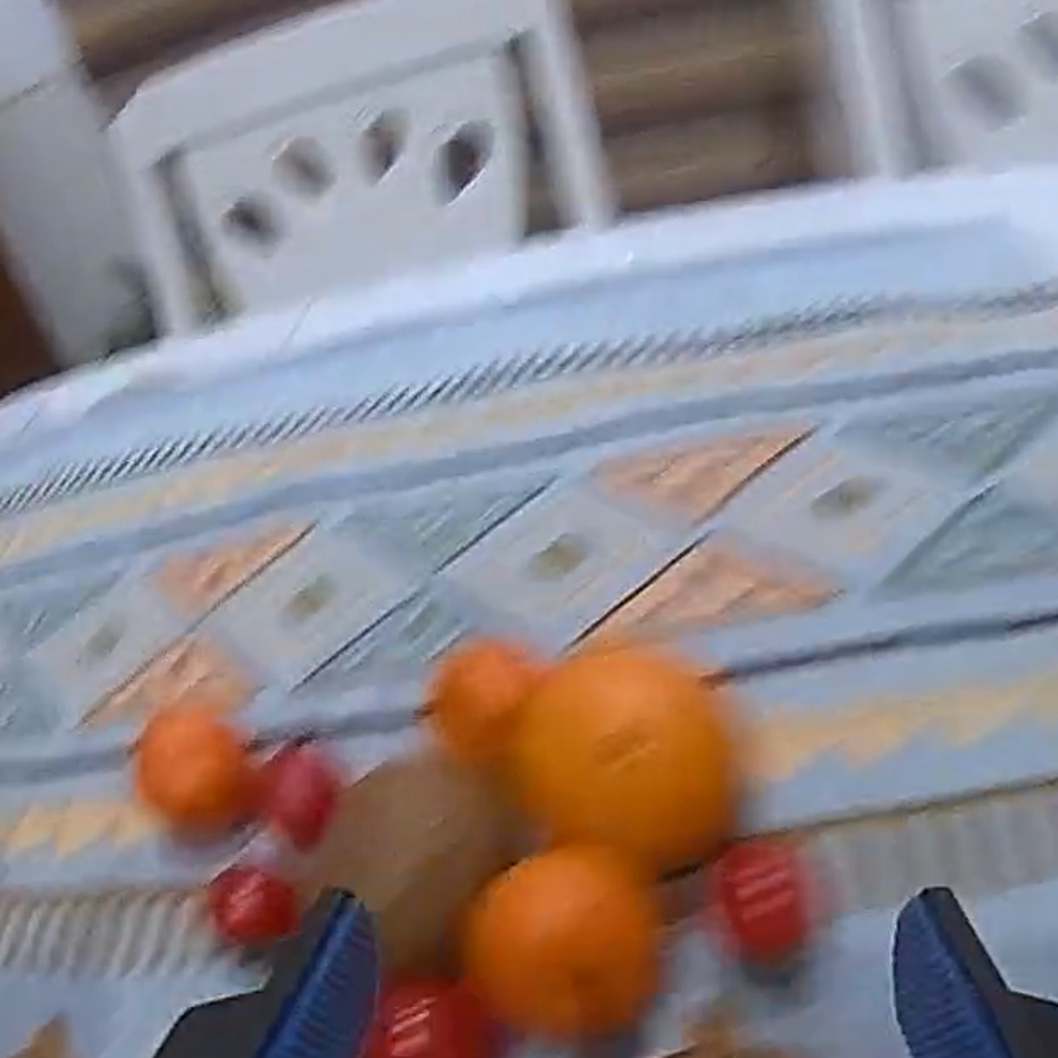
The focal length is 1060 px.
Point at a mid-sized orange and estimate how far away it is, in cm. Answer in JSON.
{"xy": [564, 937], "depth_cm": 22.2}
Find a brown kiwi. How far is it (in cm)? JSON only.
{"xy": [416, 844], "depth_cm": 24.1}
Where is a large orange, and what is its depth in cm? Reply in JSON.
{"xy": [624, 759], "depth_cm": 24.1}
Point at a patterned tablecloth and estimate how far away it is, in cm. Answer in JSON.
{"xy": [561, 546], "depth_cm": 37.1}
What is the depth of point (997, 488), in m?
0.34
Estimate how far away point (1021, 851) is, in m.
0.25
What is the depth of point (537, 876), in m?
0.23
